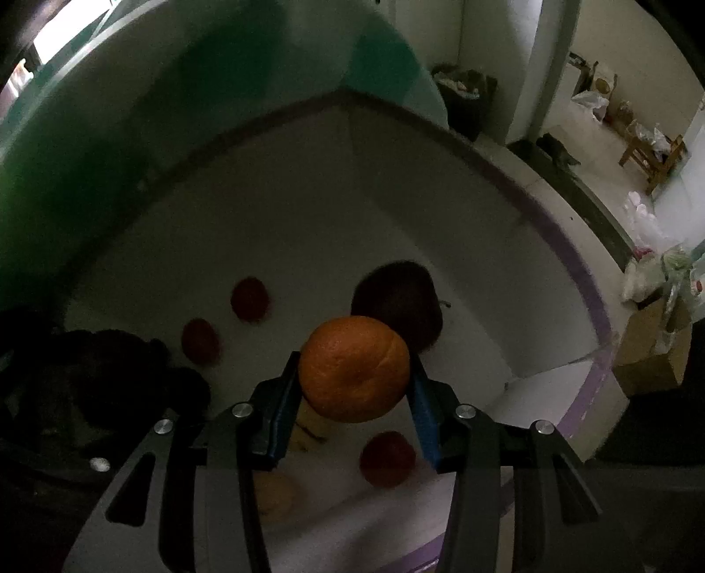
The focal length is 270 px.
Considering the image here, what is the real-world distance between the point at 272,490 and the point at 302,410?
0.223 feet

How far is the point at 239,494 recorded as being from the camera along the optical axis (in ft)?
0.144

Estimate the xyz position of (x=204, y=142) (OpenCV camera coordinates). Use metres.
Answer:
(-0.101, -0.101, 0.142)

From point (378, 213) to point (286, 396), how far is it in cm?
19.4

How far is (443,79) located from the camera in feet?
2.261

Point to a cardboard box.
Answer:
(652, 353)

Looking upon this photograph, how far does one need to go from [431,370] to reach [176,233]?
0.737 ft

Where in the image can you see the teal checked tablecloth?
[132, 110]

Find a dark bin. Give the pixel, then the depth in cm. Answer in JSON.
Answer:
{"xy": [463, 97], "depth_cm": 67.0}

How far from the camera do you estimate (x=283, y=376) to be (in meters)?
0.098

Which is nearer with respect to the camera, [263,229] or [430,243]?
[430,243]

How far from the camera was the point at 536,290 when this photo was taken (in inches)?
5.20

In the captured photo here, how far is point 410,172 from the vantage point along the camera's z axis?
0.179 m

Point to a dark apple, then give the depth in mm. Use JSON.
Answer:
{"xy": [399, 304], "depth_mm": 153}

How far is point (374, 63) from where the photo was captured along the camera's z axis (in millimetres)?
134

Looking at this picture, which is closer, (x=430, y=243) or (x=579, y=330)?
(x=579, y=330)

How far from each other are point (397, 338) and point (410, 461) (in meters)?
0.104

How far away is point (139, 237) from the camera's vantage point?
16.0 centimetres

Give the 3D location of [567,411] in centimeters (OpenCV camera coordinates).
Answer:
(9.1, 5.1, 8.0)

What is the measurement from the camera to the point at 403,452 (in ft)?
0.486

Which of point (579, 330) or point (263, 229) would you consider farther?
point (263, 229)
